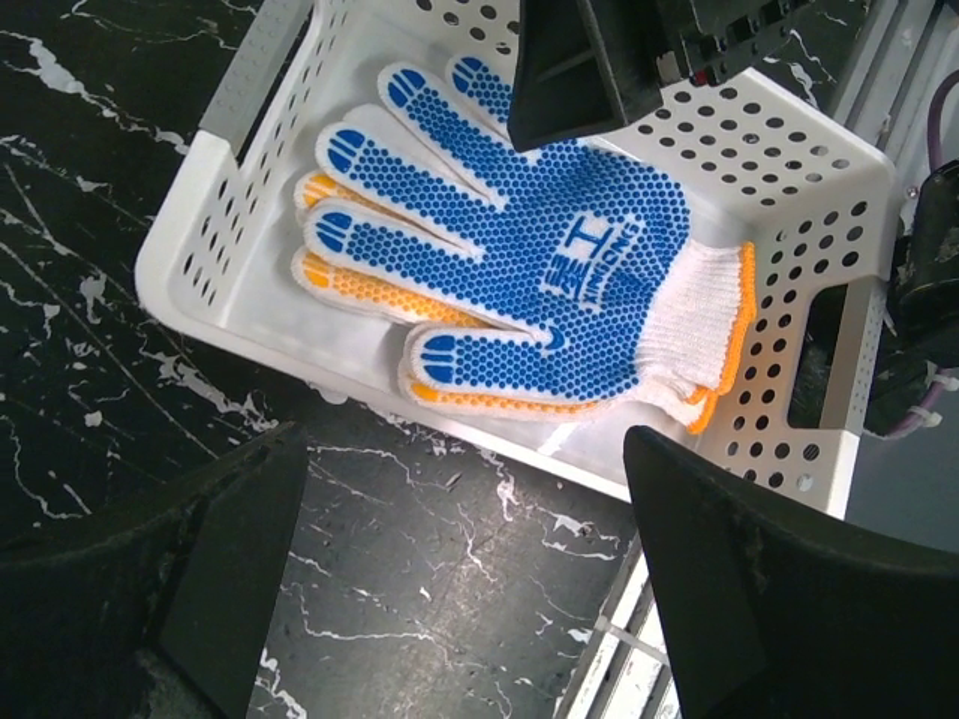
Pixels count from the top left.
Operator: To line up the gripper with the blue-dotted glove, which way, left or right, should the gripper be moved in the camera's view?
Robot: right
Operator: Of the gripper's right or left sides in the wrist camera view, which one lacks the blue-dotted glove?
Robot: left
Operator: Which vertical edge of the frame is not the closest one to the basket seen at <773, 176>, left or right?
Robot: left
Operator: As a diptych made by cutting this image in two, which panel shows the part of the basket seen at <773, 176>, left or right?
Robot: right
